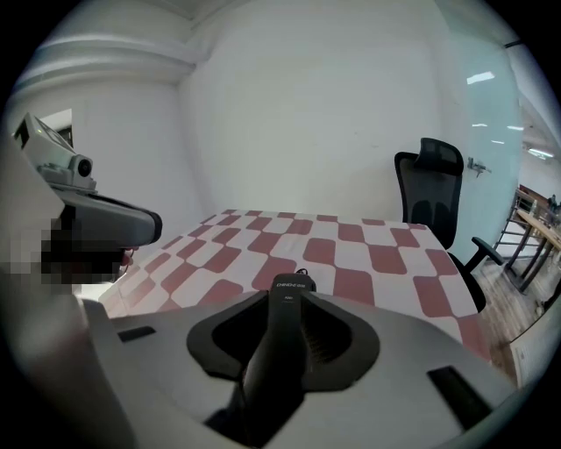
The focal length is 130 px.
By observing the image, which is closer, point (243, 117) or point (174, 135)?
point (243, 117)

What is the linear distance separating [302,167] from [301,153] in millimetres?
96

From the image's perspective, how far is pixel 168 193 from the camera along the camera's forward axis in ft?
3.290

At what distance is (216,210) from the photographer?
135.4cm

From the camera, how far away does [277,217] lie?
45.1cm

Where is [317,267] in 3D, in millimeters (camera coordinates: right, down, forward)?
(67, 80, 239)

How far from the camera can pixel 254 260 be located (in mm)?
274

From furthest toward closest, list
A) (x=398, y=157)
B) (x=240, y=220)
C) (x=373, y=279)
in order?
(x=398, y=157)
(x=240, y=220)
(x=373, y=279)

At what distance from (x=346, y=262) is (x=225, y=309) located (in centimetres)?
23.2

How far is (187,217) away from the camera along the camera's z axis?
1.211m

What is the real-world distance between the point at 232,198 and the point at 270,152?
0.566m

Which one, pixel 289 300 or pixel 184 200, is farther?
pixel 184 200

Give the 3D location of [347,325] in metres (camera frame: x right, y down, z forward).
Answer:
(0.031, 0.048, 0.051)

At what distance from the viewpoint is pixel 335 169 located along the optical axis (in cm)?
81.3

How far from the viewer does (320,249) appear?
28.1cm

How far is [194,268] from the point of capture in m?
0.265

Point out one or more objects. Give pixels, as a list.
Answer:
- handset (283, 343)

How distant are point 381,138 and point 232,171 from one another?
113.6cm
